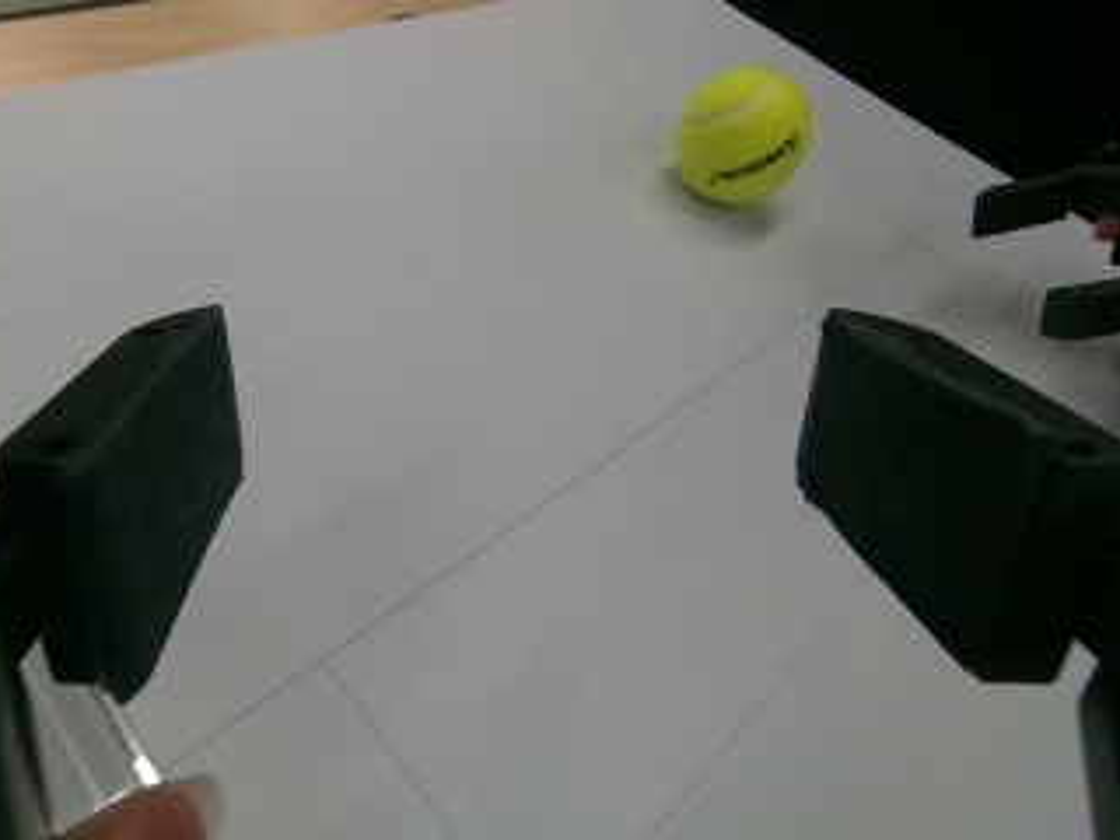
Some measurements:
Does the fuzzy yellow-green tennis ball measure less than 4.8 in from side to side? yes
